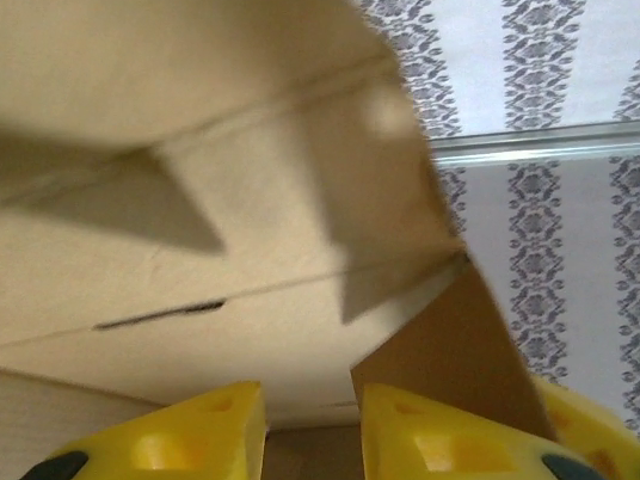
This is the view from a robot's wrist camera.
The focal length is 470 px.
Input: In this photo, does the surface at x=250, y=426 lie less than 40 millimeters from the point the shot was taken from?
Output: no
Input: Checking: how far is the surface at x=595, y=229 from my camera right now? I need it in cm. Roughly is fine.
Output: about 66 centimeters
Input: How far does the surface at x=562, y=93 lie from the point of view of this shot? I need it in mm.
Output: about 587 millimeters
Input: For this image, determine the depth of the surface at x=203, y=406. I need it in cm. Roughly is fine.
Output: about 8 centimeters
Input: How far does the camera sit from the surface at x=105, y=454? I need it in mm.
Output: about 64 millimeters
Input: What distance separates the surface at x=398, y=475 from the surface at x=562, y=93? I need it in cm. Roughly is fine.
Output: about 64 centimeters
